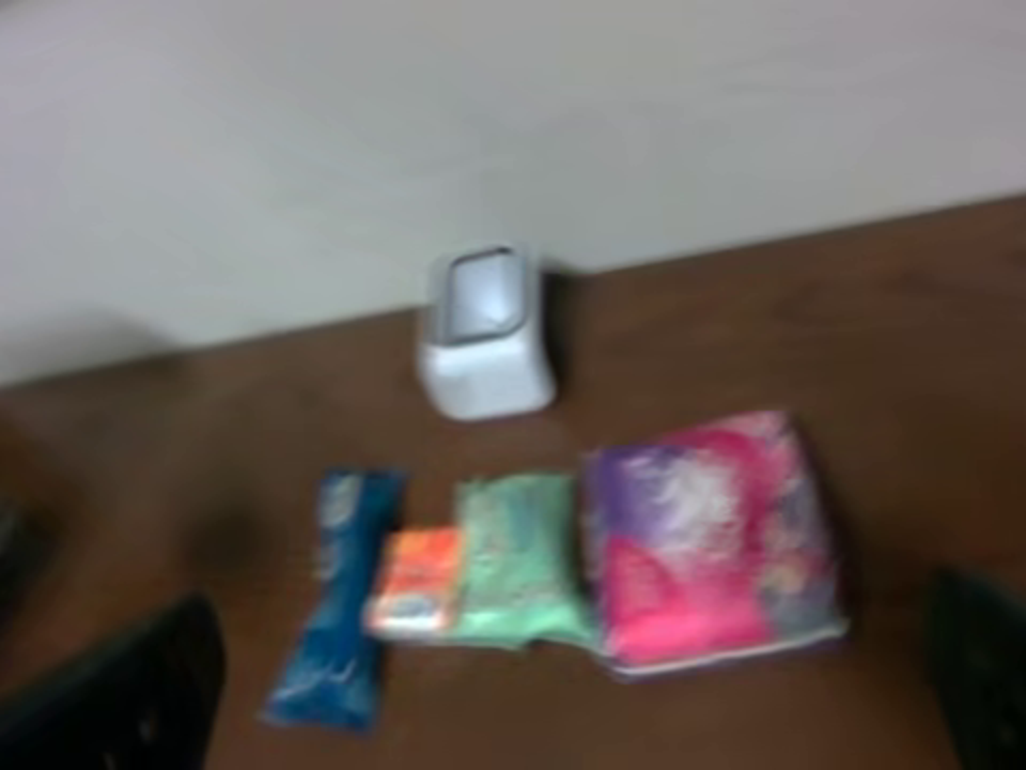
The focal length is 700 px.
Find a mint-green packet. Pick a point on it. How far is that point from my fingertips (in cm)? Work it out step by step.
Where the fingertips would meet: at (552, 637), depth: about 9.5 cm
Mint-green packet: at (524, 606), depth: about 39.4 cm
Ahead = object depth - fingertip depth = 39.4 - 9.5 = 29.9 cm
Right of the fingertips: about -1.6 cm
Down from the fingertips: about 9.3 cm
Distance = sqrt(ahead^2 + right^2 + down^2) = sqrt(29.9^2 + (-1.6)^2 + 9.3^2) = 31.4 cm
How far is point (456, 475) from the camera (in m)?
0.525
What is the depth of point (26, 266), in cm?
70.5
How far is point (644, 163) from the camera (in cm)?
54.8
